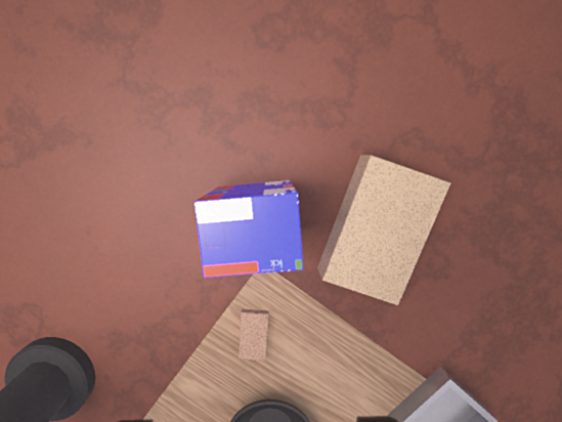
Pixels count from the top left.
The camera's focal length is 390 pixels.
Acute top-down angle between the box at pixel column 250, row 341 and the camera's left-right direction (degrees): 86
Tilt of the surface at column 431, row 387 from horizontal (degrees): 89
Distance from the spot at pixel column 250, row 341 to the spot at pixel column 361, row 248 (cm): 15.3
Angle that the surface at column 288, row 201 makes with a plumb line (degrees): 90
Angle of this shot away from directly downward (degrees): 8
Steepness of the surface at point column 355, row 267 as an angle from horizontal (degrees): 0
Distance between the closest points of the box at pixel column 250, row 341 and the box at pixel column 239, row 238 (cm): 7.5
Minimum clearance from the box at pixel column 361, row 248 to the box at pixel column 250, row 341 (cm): 6.9
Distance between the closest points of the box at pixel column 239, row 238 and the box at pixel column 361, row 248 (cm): 3.6
